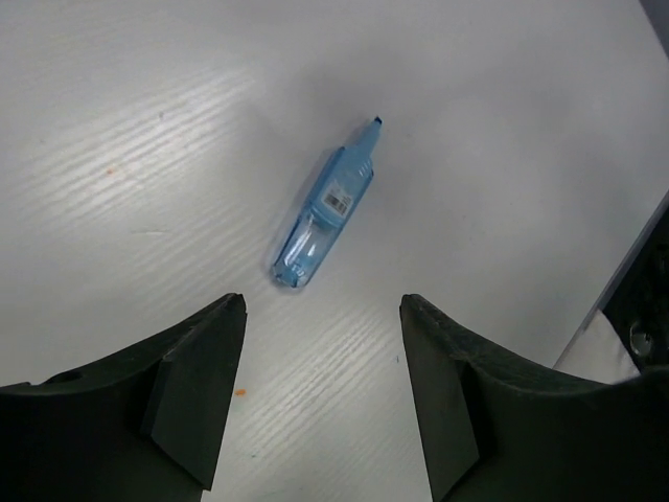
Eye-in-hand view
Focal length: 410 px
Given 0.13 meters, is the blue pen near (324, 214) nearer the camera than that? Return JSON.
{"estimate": false}
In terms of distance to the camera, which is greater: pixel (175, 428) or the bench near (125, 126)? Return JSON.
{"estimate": "bench near (125, 126)"}
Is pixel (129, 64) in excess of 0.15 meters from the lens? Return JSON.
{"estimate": true}
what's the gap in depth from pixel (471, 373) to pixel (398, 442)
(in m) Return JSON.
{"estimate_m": 0.148}
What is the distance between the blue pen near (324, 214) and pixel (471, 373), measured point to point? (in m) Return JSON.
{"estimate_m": 0.146}
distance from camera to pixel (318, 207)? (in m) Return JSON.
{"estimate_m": 0.211}
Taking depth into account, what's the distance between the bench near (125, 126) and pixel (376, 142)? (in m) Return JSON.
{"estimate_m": 0.138}
